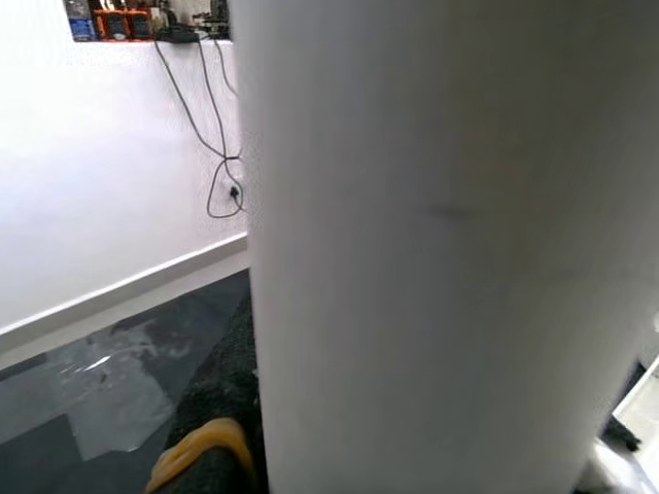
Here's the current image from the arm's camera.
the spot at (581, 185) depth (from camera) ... 5 centimetres
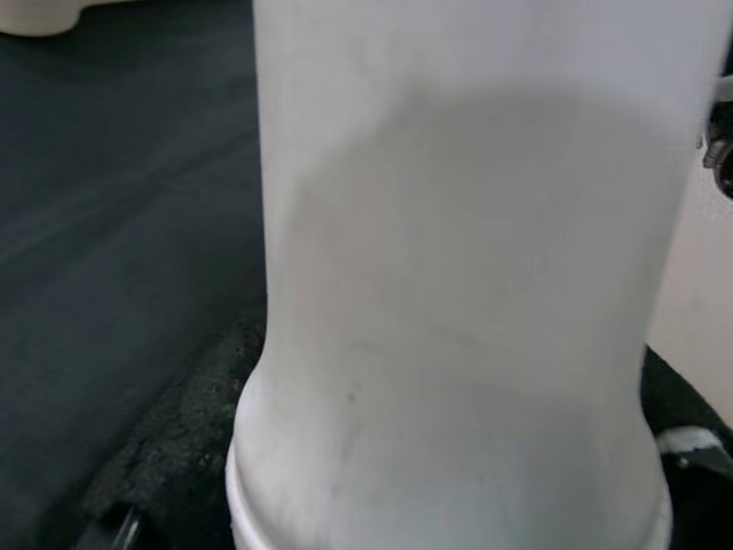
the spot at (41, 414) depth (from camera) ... 13 centimetres
